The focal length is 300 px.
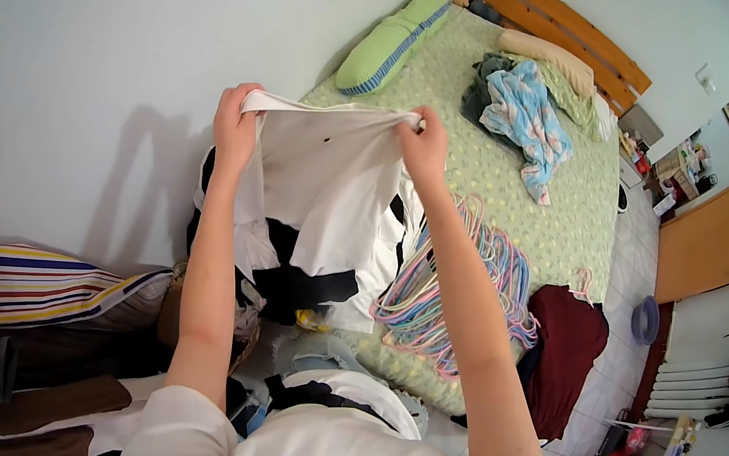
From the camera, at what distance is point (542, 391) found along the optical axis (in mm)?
776

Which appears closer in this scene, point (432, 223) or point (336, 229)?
point (432, 223)

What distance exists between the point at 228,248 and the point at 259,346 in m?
1.085

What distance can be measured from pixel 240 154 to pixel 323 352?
42.5cm

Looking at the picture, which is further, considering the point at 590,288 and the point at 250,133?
the point at 590,288

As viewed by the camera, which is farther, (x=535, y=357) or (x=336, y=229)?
(x=535, y=357)

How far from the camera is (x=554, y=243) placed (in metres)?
0.983

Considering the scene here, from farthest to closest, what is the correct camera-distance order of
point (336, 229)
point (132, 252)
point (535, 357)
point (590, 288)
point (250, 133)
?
point (590, 288)
point (535, 357)
point (132, 252)
point (336, 229)
point (250, 133)

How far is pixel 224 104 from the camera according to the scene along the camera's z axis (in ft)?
1.091

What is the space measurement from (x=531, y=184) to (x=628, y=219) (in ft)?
5.864

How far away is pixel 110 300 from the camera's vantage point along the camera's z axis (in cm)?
42.4

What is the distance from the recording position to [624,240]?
5.843 ft

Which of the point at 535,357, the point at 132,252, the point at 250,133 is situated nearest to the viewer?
the point at 250,133

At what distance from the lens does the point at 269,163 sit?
58.9 centimetres

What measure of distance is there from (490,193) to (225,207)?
36.05 inches

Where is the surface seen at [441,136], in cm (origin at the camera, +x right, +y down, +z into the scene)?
(9.4, -11.0, 34.5)

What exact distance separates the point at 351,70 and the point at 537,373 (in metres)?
1.243

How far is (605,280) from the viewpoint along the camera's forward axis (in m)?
0.992

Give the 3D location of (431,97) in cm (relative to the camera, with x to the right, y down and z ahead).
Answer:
(27.3, -52.6, 111.8)

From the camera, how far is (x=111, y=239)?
21.44 inches

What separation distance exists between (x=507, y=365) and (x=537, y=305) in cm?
73.1

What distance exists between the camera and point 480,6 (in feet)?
4.723

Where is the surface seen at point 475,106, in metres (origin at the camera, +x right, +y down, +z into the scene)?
(0.454, -0.488, 1.092)
